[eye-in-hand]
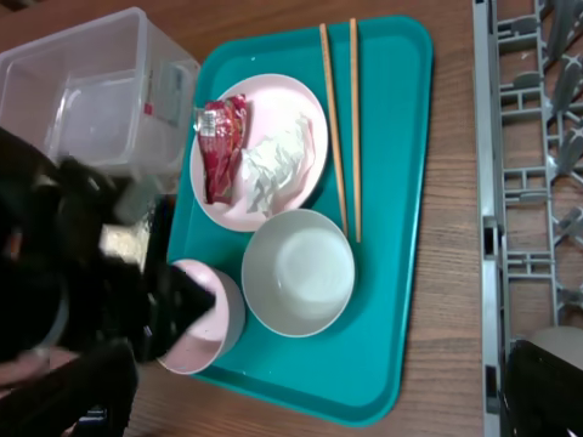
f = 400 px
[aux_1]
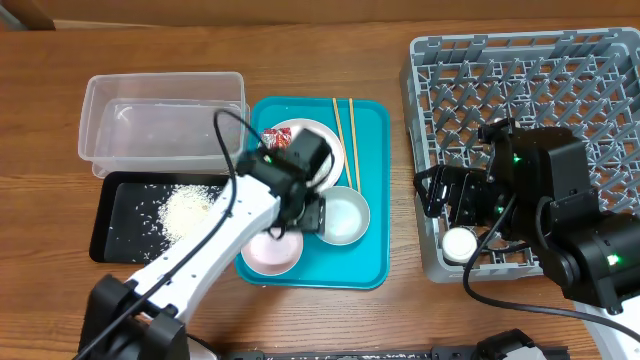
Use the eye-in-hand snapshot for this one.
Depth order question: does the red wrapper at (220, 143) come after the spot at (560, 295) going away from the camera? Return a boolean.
true
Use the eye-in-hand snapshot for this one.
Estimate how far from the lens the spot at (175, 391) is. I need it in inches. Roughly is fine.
19 inches
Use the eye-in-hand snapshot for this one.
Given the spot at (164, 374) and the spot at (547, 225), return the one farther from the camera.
the spot at (164, 374)
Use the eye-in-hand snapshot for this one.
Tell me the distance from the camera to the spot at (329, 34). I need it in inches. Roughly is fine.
17 inches
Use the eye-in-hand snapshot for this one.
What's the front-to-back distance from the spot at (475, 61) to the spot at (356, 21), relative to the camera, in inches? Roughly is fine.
6 inches
